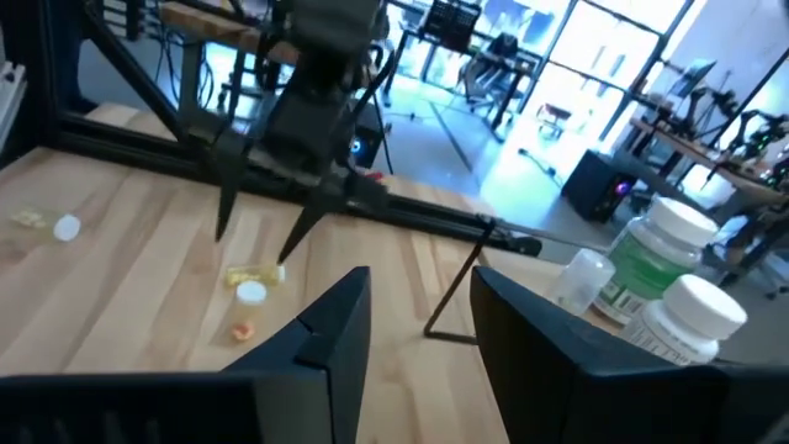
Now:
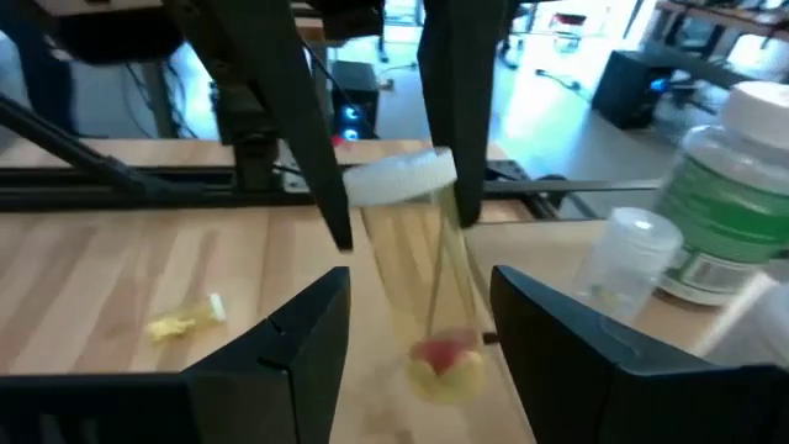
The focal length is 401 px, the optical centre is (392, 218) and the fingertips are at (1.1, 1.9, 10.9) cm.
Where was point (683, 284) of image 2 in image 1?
[613, 308]
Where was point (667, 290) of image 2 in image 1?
[602, 310]
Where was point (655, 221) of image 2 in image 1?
[605, 263]
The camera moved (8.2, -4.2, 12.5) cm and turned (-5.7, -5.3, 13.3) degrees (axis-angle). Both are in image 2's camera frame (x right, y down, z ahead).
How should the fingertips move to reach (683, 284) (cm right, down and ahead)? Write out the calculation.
Same point in image 1: (613, 308)
Lens distortion: small
Corrected for the turn = (613, 308) rotated by (5.7, 5.3, -13.3) degrees = (672, 211)
Shift in y = 211 - 284 = -73 px
Pixels from centre = 211 - 218 = -7 px
Depth = (focal length * move down - pixels from centre * move ahead) / shift = (401 * (-4.2) - (-7) * 12.5) / (-73) = (-1684.2 - (-87.5)) / (-73) = -1596.7 / (-73) = 21.9 cm
Right of the camera ≈ 16.2 cm
Down from the camera ≈ 3.6 cm
From the fingertips = (right, down, depth) - fingertips = (16.2, 3.6, 21.9) - (1.1, 1.9, 10.9) = (15.1, 1.7, 11.0) cm
Between the fingers? no
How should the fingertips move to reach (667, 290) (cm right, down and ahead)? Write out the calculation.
Same point in image 1: (602, 310)
Lens distortion: small
Corrected for the turn = (602, 310) rotated by (5.7, 5.3, -13.3) degrees = (661, 216)
Shift in y = 216 - 290 = -74 px
Pixels from centre = 216 - 218 = -2 px
Depth = (focal length * move down - pixels from centre * move ahead) / shift = (401 * (-4.2) - (-2) * 12.5) / (-74) = (-1684.2 - (-25)) / (-74) = -1659.2 / (-74) = 22.4 cm
Right of the camera ≈ 15.6 cm
Down from the camera ≈ 4.1 cm
From the fingertips = (right, down, depth) - fingertips = (15.6, 4.1, 22.4) - (1.1, 1.9, 10.9) = (14.5, 2.2, 11.5) cm
Between the fingers? no
